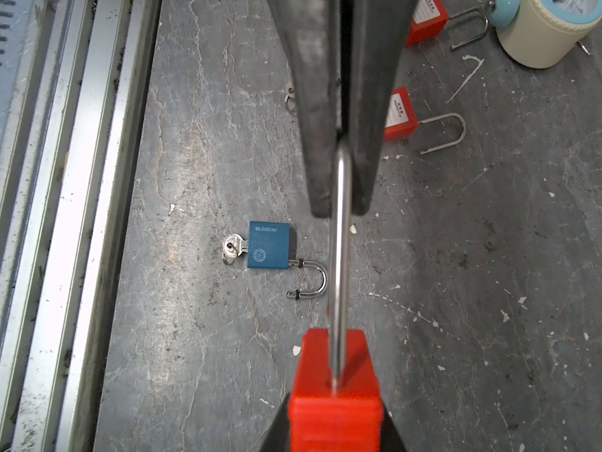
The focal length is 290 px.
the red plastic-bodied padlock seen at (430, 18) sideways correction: 10.2 cm to the right
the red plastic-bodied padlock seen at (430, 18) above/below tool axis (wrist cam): 13.8 cm up
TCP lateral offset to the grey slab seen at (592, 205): 28.3 cm to the right
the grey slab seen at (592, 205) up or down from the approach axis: down
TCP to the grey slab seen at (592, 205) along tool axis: 23.2 cm
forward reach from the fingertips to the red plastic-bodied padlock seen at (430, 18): 29.2 cm
